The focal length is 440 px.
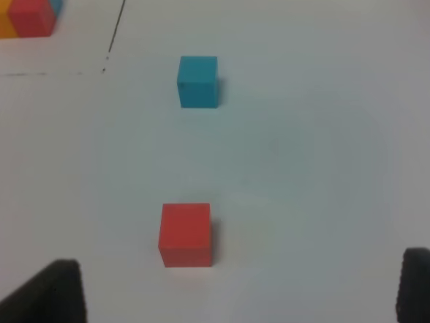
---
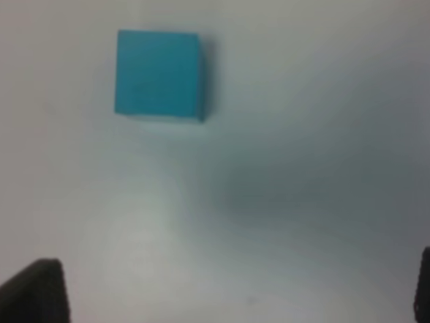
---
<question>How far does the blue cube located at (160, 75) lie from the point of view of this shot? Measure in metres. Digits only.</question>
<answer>0.213</answer>
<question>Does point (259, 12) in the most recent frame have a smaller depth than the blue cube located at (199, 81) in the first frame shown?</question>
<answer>Yes.</answer>
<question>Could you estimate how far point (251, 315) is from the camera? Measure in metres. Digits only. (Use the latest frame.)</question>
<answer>0.237</answer>
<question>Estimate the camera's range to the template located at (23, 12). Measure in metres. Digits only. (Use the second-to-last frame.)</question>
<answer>0.536</answer>
